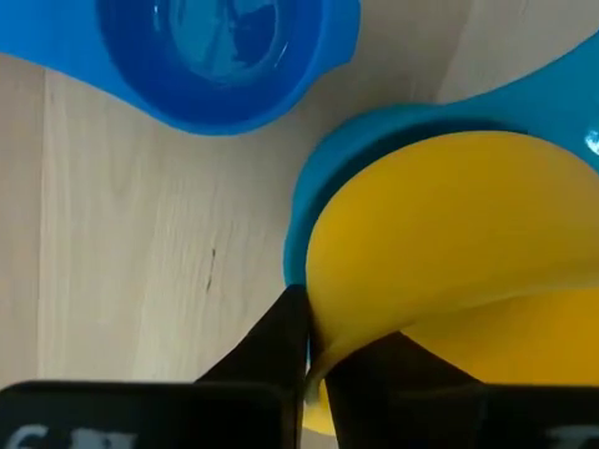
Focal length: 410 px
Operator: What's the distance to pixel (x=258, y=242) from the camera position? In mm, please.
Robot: It's about 169 mm away.
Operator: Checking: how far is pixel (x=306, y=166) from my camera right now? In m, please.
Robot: It's about 0.149 m away.
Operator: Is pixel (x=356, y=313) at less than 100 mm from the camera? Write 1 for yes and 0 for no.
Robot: 1
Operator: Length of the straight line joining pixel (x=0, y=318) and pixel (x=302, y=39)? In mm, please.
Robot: The distance is about 179 mm.
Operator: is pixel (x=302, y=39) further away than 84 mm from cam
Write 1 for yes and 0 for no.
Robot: 1
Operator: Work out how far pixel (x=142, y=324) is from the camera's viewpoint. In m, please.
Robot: I'd estimate 0.182 m.
